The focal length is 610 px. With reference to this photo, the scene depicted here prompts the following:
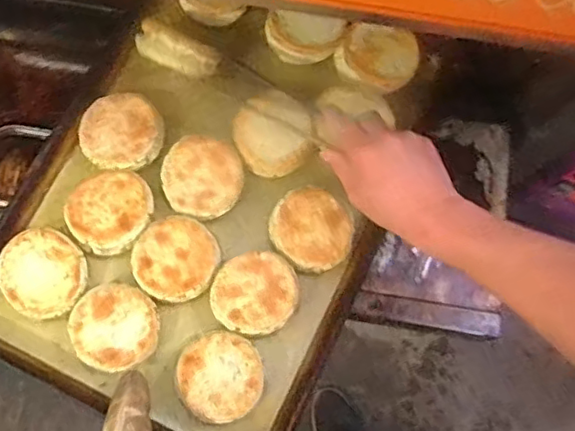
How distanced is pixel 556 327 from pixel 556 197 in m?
0.462

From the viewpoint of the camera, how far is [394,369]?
158.7cm

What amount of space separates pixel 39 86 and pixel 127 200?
21.3 cm

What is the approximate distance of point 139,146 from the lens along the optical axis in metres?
0.729

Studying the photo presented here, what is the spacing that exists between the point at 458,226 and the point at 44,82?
537 mm

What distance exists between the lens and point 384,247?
770 mm

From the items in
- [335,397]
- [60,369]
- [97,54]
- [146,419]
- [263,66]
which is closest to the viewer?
[146,419]

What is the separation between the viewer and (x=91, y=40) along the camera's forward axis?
756 millimetres

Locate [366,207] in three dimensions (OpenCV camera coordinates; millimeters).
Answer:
(77, -7, 633)

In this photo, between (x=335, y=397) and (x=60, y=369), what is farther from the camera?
(x=335, y=397)

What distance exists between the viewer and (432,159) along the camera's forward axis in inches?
24.03

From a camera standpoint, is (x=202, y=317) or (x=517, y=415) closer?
(x=202, y=317)

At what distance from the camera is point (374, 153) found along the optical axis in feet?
1.969

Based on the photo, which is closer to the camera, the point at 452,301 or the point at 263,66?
the point at 452,301

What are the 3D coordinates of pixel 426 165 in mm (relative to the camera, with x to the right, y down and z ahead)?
(128, -46, 599)

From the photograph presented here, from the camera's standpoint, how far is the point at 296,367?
71.7 cm

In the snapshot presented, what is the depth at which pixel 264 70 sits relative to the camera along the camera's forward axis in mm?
878

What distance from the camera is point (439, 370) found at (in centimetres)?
161.5

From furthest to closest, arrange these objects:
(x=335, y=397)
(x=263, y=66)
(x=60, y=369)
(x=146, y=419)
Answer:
(x=335, y=397), (x=263, y=66), (x=60, y=369), (x=146, y=419)

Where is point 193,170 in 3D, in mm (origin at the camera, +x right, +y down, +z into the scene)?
(-113, -53, 730)

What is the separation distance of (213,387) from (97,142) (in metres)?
0.322

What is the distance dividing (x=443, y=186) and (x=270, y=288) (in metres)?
0.218

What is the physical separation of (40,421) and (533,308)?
4.381 ft
